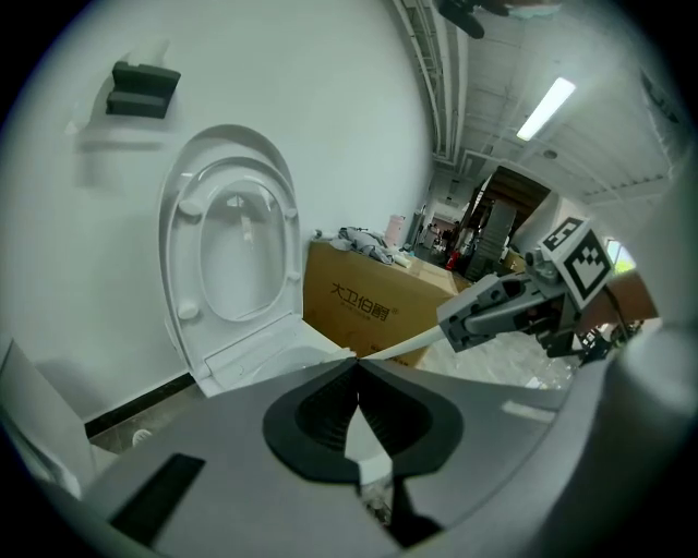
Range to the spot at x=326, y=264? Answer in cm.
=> Approximately 90cm.
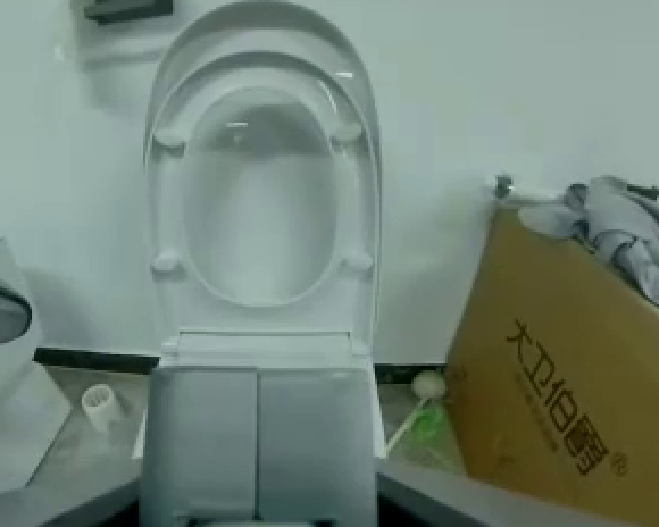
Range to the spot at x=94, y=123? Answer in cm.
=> Approximately 64cm.
